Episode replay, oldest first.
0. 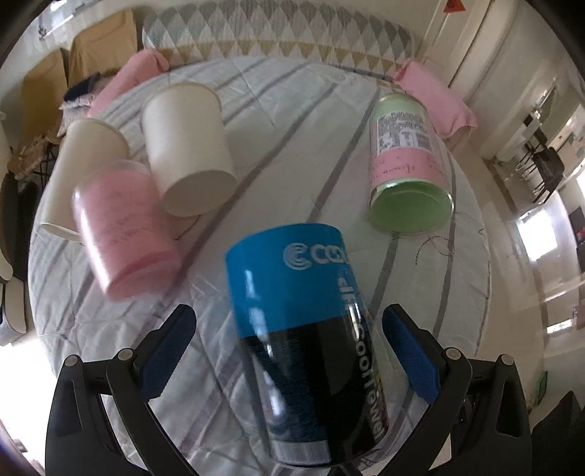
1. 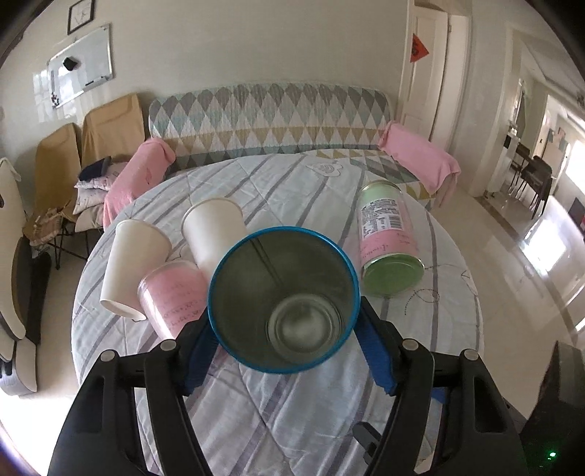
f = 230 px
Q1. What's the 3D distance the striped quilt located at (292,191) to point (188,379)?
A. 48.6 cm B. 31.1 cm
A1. B

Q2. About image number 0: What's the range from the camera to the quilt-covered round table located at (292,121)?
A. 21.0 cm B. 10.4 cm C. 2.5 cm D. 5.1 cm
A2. A

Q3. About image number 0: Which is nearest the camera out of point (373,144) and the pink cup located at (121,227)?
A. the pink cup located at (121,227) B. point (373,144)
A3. A

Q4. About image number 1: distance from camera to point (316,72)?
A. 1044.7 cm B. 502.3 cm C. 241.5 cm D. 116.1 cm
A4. D

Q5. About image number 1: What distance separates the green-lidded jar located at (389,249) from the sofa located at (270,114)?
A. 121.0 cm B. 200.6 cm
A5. A

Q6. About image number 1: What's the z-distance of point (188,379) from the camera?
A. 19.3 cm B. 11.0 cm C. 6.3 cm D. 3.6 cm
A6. C

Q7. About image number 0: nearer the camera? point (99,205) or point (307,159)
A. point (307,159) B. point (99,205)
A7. B

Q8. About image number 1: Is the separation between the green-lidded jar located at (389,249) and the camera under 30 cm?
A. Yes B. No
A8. A

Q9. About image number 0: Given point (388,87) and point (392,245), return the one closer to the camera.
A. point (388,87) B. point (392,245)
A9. B

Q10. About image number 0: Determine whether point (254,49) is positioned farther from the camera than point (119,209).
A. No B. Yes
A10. B

